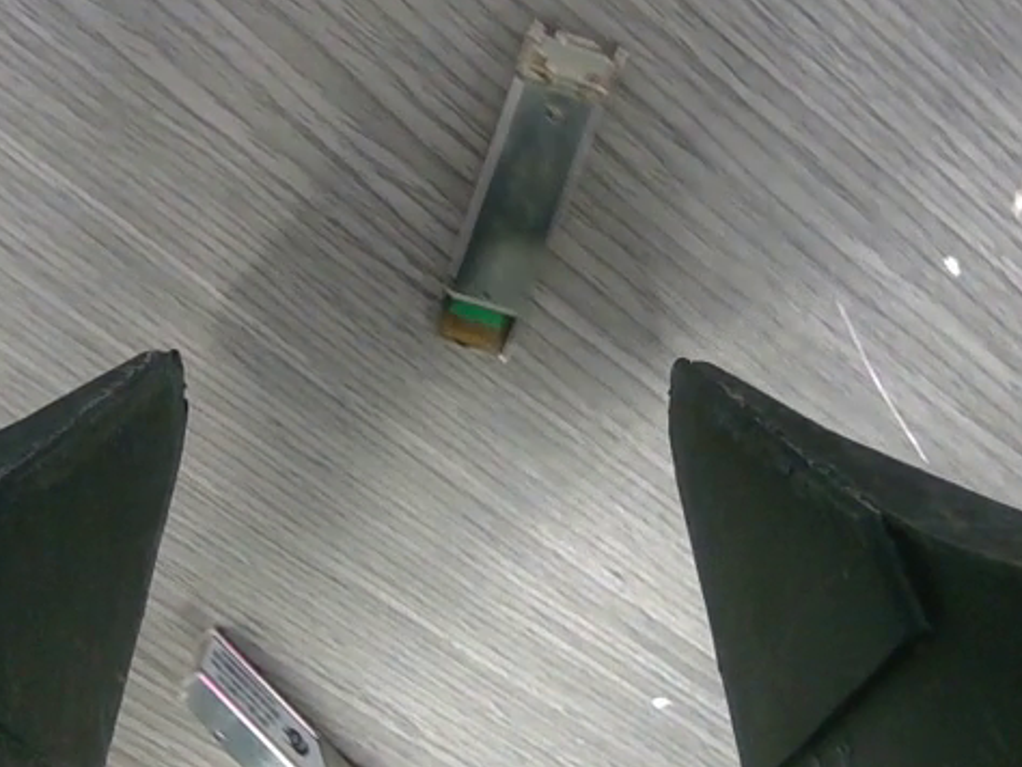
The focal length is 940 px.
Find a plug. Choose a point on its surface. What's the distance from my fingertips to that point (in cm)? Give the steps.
Where the fingertips would meet: at (423, 380), depth ~ 14.9 cm
Plug: at (525, 188), depth ~ 14.2 cm
Ahead = object depth - fingertip depth = 14.2 - 14.9 = -0.7 cm
Right of the fingertips ~ 1.6 cm
Down from the fingertips ~ -3.0 cm
Distance = sqrt(ahead**2 + right**2 + down**2) = sqrt((-0.7)**2 + 1.6**2 + (-3.0)**2) = 3.5 cm
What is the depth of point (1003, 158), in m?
0.149
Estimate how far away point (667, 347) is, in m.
0.161
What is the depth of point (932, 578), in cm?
7.2
